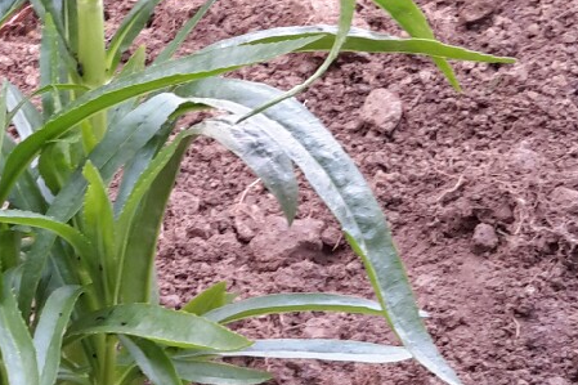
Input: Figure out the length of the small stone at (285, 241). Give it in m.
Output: 0.028
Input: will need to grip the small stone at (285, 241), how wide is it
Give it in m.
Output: 0.018
